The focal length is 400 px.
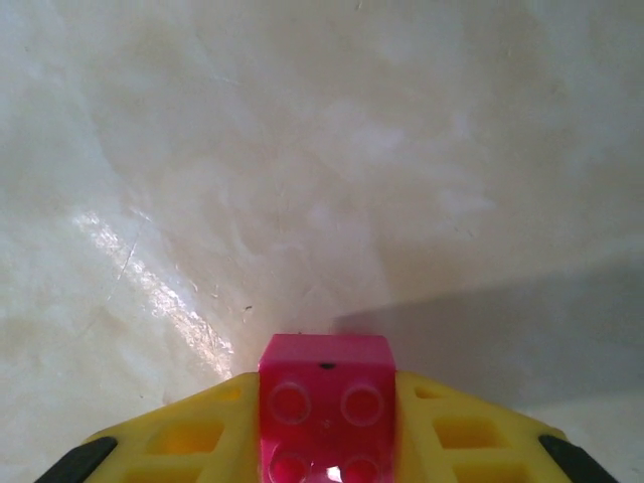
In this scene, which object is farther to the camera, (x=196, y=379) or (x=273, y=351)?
(x=196, y=379)

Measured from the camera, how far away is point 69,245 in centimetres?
11.2

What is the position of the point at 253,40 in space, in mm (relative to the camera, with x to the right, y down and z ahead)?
(-19, -55, 106)

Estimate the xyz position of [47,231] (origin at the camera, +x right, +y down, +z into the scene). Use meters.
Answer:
(-0.078, -0.004, 0.112)

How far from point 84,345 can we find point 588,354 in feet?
0.482

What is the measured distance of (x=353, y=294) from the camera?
11.3 centimetres

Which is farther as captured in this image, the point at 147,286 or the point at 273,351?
the point at 147,286

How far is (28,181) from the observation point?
11.1 cm

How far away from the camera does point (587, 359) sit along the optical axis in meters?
0.113

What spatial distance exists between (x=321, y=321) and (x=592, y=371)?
80 mm

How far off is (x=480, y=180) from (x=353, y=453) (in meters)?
0.076

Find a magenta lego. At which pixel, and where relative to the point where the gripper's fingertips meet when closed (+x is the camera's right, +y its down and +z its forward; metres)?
(325, 387), offset (0.000, -0.005, -0.008)

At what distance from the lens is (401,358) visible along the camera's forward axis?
0.375ft

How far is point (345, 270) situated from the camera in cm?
11.2

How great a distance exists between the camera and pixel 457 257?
0.111 metres

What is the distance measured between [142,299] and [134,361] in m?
0.019

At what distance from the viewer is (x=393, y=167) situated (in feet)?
0.356
